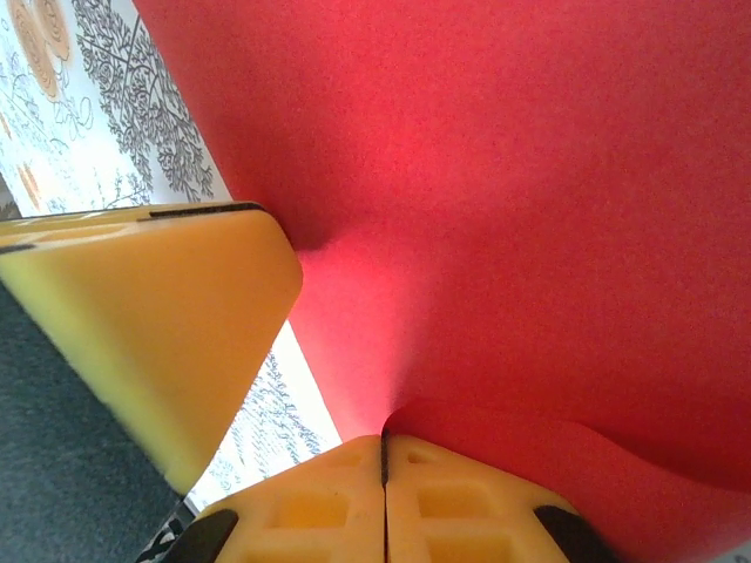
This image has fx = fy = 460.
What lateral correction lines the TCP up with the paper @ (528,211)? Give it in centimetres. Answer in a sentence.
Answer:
The horizontal offset in the image from the tool tip to the paper @ (528,211) is 1.6cm to the right.
